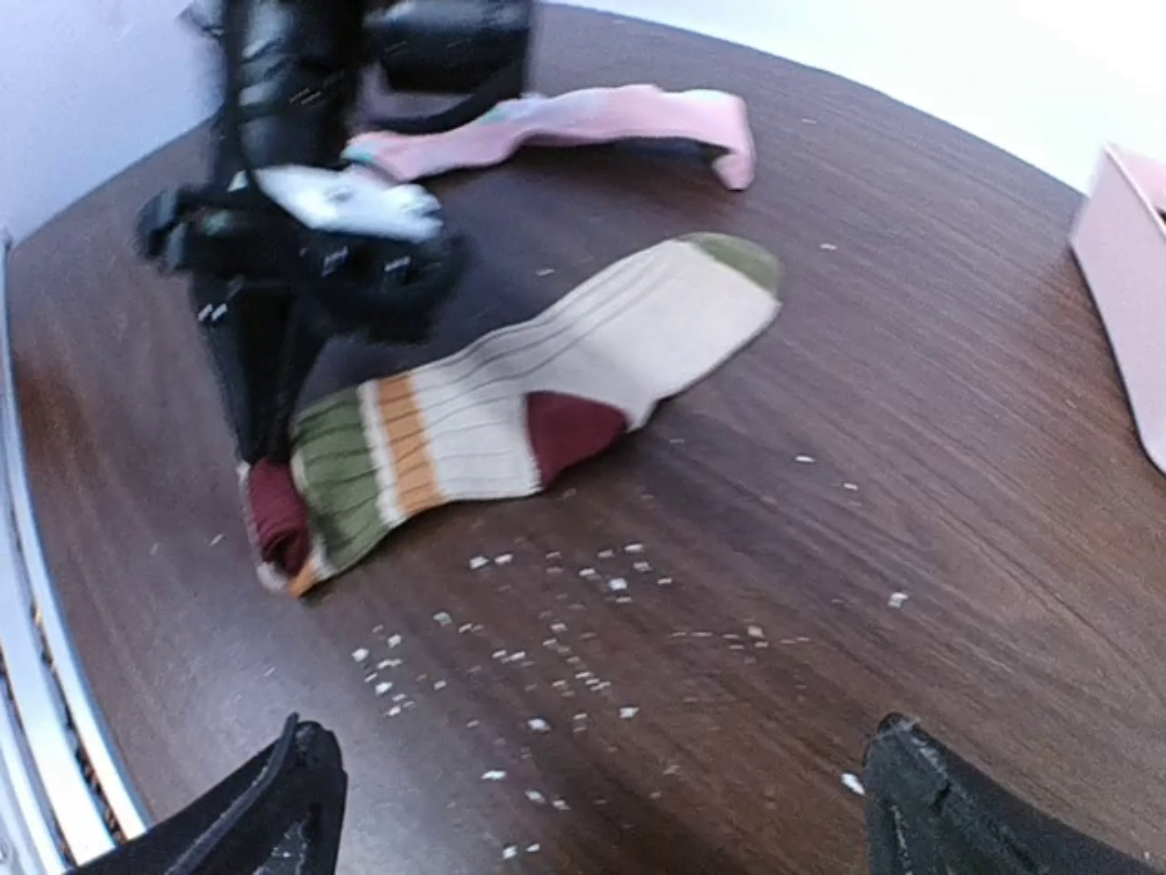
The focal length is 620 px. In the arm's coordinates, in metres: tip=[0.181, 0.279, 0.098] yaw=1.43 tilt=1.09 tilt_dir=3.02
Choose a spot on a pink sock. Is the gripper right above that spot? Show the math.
Pink sock: at (589, 117)
Spot straight below the gripper: (614, 805)
Error right in the image ~ -0.003 m
Error up in the image ~ 0.374 m
Image right, in the arm's axes = (cos(yaw), sin(yaw)) = (cos(1.43), sin(1.43)) = (0.140, 0.990)
Image up, in the arm's axes = (-sin(yaw), cos(yaw)) = (-0.990, 0.140)
Move = error right * image right + error up * image up = -0.003 * (0.140, 0.990) + 0.374 * (-0.990, 0.140) = (-0.371, 0.049) m
New position = tip + move = (0.181, 0.279) + (-0.371, 0.049) = (-0.190, 0.328) m
Distance to move = sqrt((-0.371)**2 + 0.049**2) = 0.374 m
Lined up (within 0.02 m)? 0.374 >= 0.02, so no
